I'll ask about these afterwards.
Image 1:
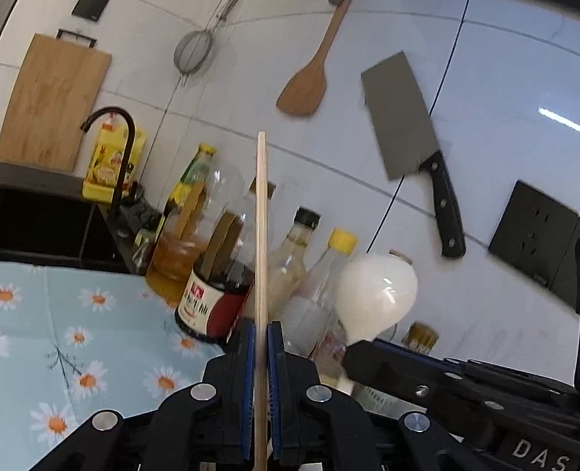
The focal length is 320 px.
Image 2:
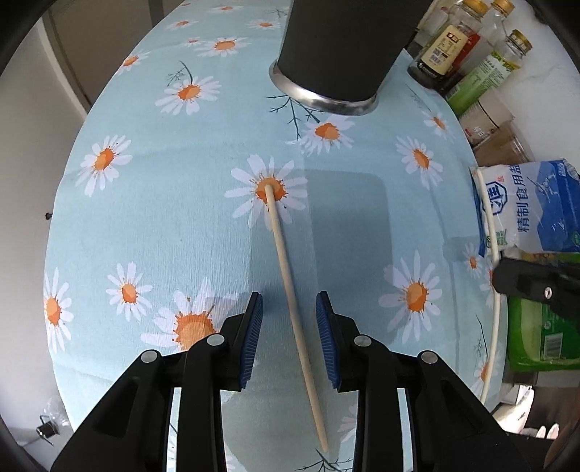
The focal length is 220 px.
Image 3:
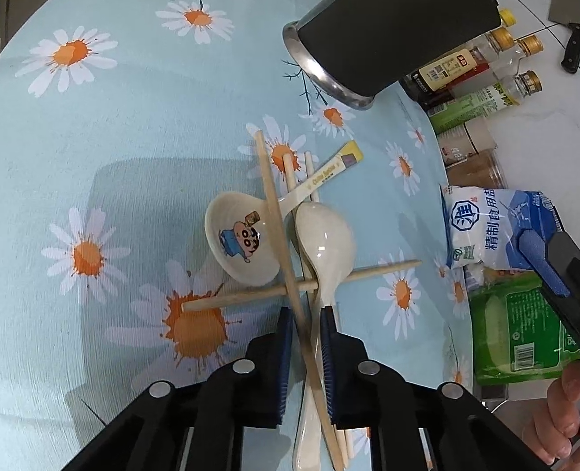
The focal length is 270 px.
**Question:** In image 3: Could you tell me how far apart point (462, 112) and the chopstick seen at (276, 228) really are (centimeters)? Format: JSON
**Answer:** {"value_cm": 36.2}

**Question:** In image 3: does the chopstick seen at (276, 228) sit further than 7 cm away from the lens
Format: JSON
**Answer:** {"value": true}

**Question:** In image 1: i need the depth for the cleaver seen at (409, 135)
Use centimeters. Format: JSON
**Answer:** {"value_cm": 37.1}

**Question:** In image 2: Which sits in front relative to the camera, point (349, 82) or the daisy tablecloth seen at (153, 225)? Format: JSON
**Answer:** {"value": "daisy tablecloth seen at (153, 225)"}

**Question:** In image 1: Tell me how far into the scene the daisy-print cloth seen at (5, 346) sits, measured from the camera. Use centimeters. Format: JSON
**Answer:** {"value_cm": 23.3}

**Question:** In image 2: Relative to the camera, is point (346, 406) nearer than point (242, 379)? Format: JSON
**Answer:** {"value": false}

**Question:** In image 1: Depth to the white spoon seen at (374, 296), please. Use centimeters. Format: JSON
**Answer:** {"value_cm": 13.8}

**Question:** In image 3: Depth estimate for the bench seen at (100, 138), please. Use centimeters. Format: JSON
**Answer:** {"value_cm": 9.5}

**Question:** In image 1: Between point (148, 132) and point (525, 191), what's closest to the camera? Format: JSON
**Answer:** {"value": "point (525, 191)"}

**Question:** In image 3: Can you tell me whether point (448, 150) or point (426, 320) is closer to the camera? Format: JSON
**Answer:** {"value": "point (426, 320)"}

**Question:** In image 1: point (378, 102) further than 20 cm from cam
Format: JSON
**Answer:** {"value": true}

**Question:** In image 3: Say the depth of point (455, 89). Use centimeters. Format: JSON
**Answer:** {"value_cm": 33.3}

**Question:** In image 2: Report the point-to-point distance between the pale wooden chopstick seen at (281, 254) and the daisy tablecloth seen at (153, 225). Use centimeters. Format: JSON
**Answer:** {"value_cm": 8.8}

